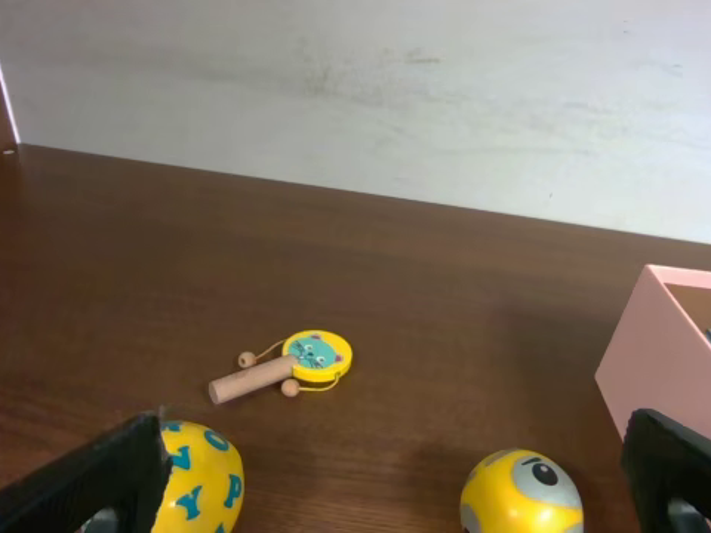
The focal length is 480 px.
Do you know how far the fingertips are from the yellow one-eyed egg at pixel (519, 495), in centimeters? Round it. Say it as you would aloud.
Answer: fifteen centimetres
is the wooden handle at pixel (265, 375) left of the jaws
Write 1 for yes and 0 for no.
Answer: 1
